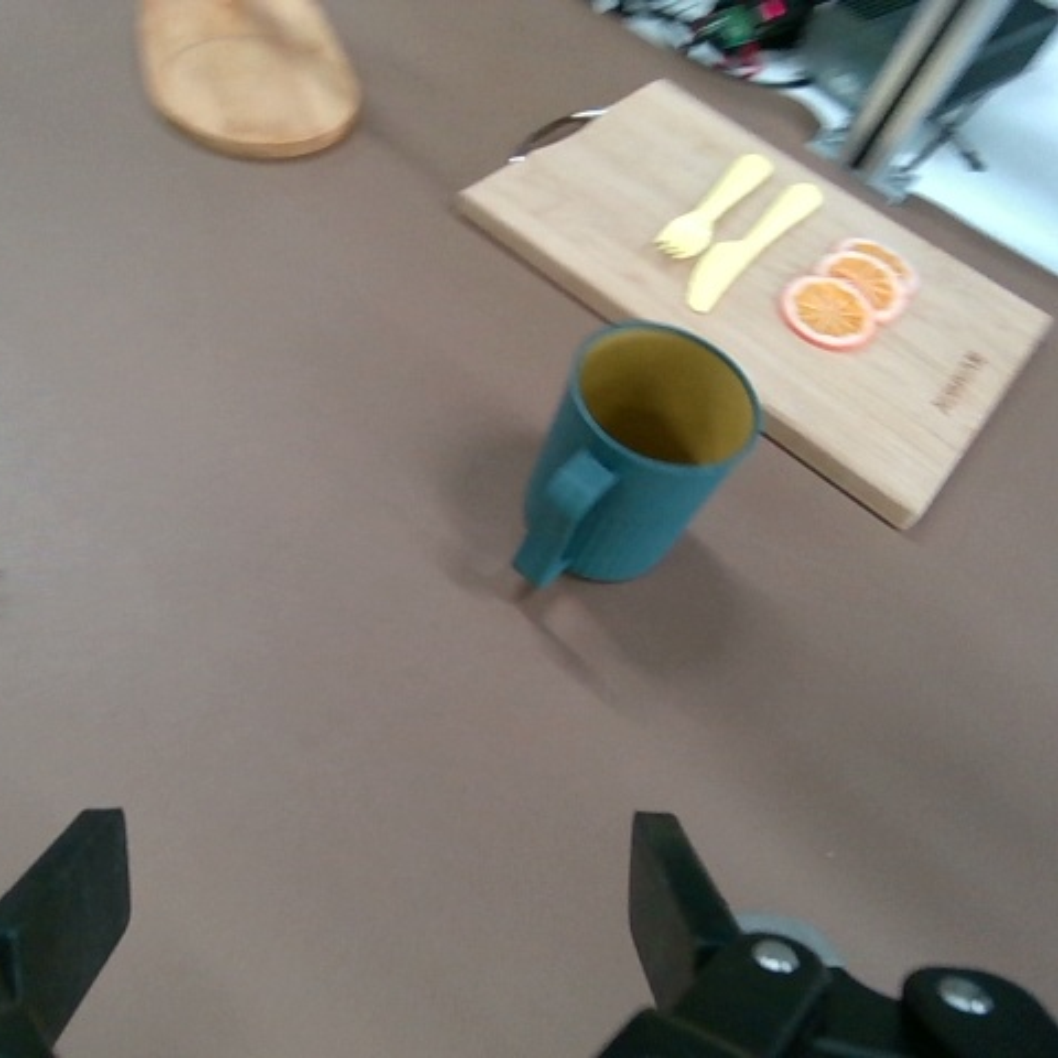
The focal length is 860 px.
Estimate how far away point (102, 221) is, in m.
0.49
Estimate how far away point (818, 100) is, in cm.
72.5
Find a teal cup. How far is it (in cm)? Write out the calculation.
Location: (657, 417)
Endpoints: (599, 578), (690, 335)
Apparent size = √((690 − 599)² + (578 − 335)²) = 259 px
True size ≈ 11.8 cm
Depth = focal length × true size / apparent size = 860 × 11.8 / 259 = 39.2 cm
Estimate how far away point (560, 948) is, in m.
0.32
